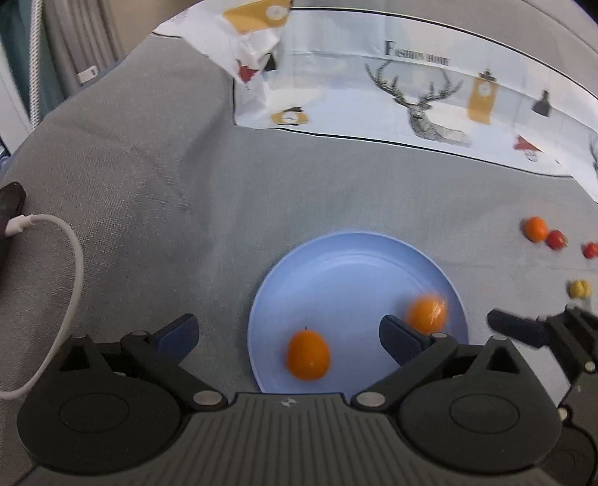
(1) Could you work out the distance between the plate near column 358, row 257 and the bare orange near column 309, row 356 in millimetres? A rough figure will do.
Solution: 108 millimetres
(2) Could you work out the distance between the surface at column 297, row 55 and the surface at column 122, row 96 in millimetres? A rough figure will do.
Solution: 338 millimetres
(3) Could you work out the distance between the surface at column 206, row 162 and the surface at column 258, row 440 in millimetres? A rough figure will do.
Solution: 270 millimetres
